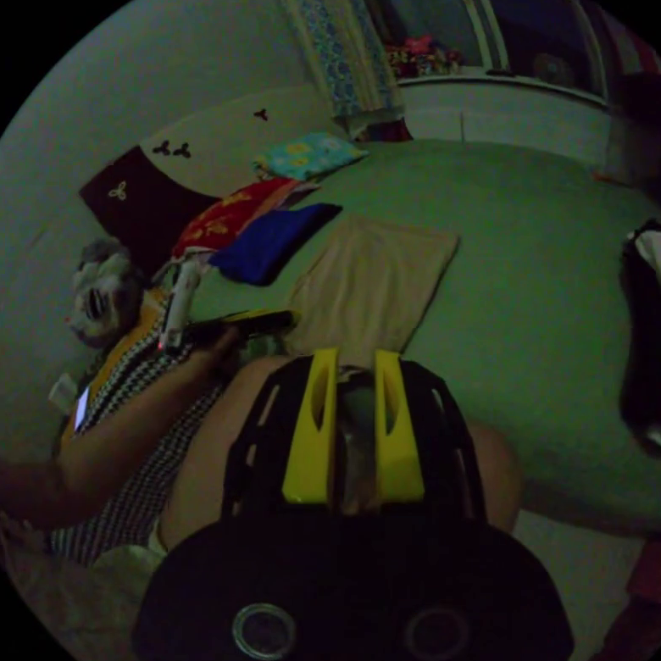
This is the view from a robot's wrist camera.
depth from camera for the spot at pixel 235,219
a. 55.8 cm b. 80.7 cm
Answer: b
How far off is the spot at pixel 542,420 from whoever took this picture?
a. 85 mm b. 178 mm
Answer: b
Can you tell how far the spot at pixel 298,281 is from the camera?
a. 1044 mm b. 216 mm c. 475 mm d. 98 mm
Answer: c
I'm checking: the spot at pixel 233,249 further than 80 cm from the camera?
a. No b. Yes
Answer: a
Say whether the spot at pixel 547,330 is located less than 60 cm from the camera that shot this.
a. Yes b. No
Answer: a
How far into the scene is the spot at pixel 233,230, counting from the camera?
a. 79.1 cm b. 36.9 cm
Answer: a
